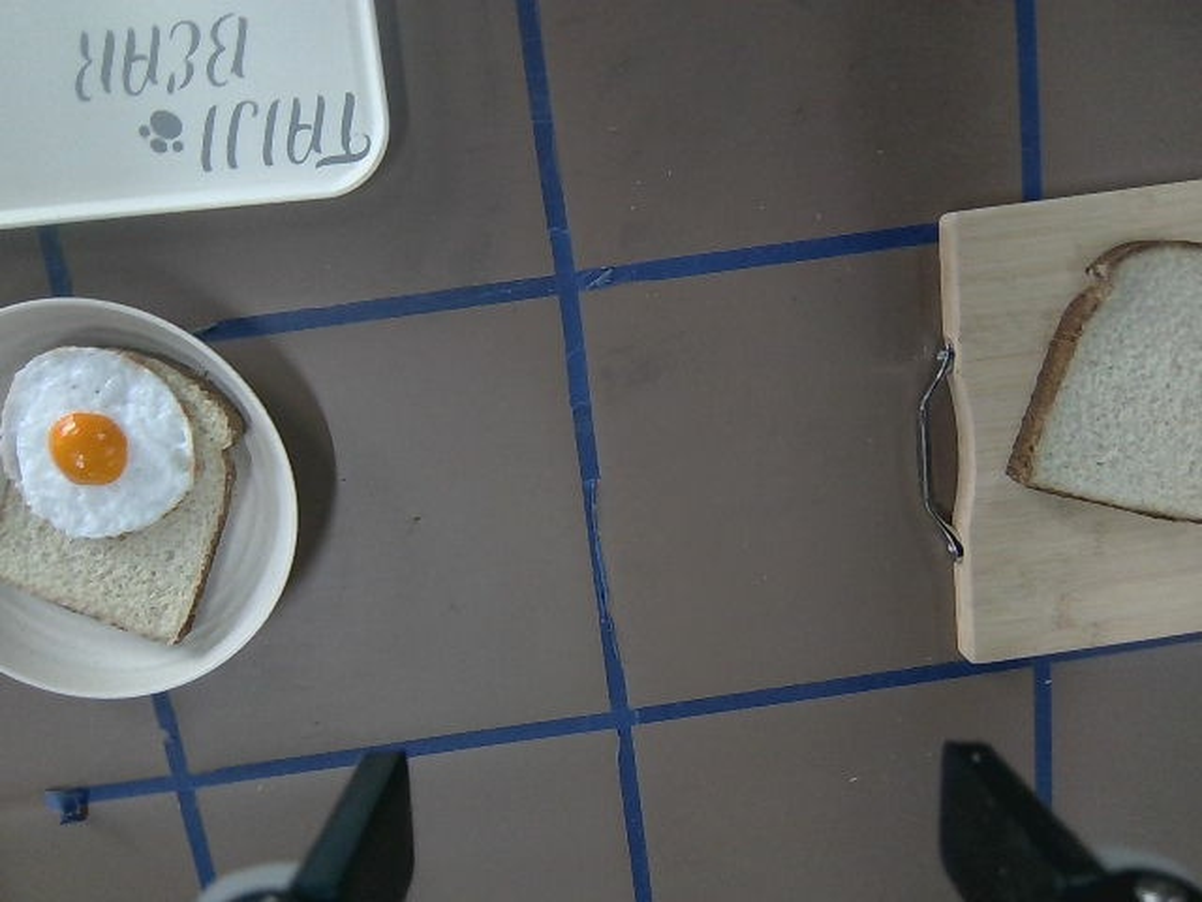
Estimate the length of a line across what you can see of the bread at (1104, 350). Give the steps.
Real span ≈ 12.4 cm
Edges: (1104, 252), (1104, 504)
Apparent span = 504 - 252 = 252 px
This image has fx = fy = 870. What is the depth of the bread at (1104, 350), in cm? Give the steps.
Depth = focal length × real span / apparent span = 870 × 12.4 / 252 = 42.8 cm
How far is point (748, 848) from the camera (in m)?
0.502
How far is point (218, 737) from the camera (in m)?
0.474
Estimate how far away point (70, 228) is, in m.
0.418
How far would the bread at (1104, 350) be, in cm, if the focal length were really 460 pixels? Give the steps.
Depth = focal length × real span / apparent span = 460 × 12.4 / 252 = 22.6 cm
